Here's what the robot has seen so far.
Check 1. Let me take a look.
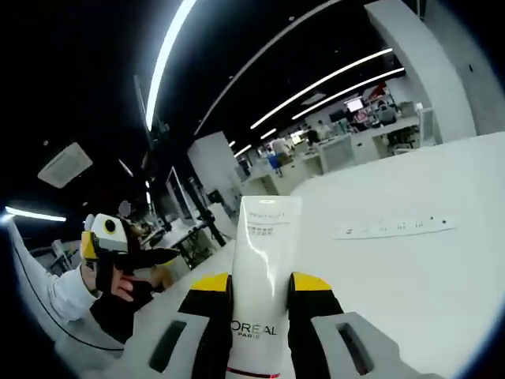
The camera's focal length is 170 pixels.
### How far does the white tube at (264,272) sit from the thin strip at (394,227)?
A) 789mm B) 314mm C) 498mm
B)

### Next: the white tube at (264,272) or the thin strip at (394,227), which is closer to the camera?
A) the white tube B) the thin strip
A)

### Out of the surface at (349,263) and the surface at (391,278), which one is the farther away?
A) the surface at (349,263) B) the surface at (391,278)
A)

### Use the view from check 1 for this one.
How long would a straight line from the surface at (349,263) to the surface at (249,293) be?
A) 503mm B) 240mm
B)

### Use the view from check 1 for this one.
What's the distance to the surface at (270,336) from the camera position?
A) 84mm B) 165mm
A)

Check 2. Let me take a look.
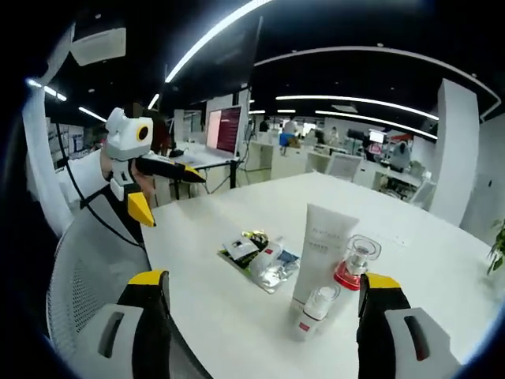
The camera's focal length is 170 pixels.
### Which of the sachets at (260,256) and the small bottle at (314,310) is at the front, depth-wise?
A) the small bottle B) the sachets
A)

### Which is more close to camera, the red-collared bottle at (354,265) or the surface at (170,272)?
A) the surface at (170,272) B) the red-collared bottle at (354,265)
B)

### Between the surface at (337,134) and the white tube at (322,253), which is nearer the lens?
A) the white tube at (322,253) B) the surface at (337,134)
A)

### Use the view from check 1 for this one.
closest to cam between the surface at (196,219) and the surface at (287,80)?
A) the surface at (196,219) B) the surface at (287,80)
A)

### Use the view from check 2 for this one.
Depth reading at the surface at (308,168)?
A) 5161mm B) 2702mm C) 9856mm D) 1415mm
B)

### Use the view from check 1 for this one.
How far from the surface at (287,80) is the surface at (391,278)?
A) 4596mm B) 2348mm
A)

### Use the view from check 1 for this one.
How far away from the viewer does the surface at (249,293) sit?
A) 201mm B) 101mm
B)

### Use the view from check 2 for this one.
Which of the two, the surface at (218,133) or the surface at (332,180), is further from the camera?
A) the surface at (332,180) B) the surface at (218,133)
A)

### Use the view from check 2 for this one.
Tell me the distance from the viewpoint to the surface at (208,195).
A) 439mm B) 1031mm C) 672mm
C)

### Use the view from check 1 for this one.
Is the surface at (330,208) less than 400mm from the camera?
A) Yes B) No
B)

